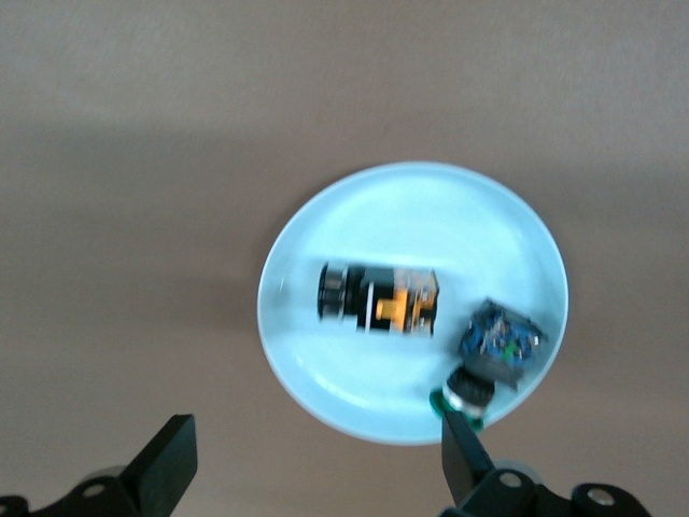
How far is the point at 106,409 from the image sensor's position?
30.9 cm

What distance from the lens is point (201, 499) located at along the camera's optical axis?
33.5cm

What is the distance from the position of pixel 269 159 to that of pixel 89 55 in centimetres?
11.1

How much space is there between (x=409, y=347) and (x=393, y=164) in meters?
0.119

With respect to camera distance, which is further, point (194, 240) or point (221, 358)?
point (221, 358)

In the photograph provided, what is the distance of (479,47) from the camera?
0.708ft

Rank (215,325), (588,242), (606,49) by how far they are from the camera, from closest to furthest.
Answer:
(606,49)
(588,242)
(215,325)

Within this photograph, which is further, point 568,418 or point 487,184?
point 568,418

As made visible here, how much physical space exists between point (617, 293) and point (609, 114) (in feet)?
0.356

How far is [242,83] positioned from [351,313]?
14.0cm

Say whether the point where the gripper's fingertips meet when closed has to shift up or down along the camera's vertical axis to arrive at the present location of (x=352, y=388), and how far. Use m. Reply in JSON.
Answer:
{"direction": "down", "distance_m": 0.023}

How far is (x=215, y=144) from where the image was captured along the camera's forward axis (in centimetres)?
24.0

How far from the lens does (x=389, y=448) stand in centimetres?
30.8

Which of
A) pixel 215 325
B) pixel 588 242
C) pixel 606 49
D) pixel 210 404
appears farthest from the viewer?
pixel 210 404

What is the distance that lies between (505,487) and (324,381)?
0.192m

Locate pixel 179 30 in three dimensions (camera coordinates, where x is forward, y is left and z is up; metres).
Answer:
(0.220, 0.090, 0.124)

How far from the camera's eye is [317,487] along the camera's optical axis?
325 mm

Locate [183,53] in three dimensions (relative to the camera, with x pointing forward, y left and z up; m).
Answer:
(0.224, 0.089, 0.113)

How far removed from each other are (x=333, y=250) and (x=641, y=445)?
0.262 m

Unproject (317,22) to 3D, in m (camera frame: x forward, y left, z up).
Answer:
(0.216, 0.016, 0.125)

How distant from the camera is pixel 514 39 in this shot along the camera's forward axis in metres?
0.214

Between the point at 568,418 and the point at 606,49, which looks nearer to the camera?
the point at 606,49

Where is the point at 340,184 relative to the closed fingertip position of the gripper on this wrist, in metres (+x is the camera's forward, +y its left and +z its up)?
(0.067, -0.006, 0.106)

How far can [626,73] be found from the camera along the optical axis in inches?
8.53

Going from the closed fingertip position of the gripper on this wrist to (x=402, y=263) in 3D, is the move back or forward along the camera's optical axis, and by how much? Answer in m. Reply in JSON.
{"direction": "forward", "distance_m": 0.094}

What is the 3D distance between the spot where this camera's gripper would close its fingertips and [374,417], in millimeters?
132

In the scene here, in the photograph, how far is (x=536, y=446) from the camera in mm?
301
